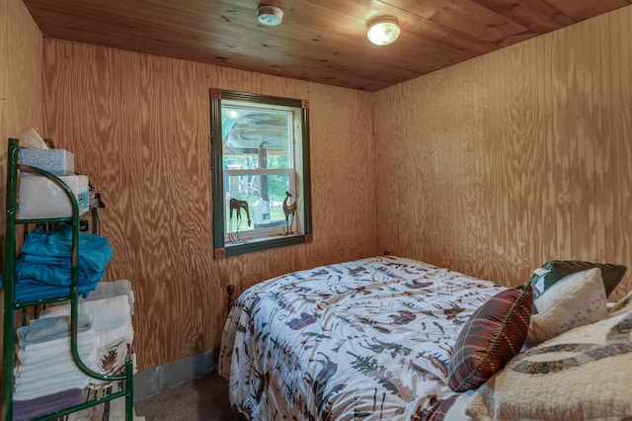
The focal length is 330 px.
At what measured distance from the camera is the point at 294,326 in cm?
170

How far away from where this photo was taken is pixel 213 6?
174 centimetres

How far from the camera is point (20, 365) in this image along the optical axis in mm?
1044

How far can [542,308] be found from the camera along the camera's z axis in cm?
116

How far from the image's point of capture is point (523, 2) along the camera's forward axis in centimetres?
180

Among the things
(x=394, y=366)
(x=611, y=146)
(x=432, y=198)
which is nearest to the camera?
(x=394, y=366)

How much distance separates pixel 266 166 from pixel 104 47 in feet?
4.67

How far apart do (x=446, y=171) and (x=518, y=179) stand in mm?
594

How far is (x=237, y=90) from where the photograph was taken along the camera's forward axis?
2676mm

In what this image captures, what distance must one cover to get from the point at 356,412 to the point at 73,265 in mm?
1090

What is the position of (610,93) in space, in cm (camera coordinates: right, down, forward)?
(174, -69, 196)

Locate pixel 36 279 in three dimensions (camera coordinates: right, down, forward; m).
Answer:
(-0.93, 0.23, 1.10)

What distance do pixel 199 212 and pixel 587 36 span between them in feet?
9.21

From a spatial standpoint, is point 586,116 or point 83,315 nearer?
point 83,315

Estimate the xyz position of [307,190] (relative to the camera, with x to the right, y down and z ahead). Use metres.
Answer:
(-0.08, -0.19, 3.08)

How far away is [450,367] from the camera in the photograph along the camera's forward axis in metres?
1.08

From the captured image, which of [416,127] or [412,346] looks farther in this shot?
[416,127]

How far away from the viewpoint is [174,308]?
96.0 inches

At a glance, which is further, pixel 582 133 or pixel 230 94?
pixel 230 94

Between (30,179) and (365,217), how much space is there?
2.81 m

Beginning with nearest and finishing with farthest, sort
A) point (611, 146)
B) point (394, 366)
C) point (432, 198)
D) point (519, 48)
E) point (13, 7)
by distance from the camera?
1. point (394, 366)
2. point (13, 7)
3. point (611, 146)
4. point (519, 48)
5. point (432, 198)

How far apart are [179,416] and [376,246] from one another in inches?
90.9

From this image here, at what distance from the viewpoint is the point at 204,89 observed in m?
2.53
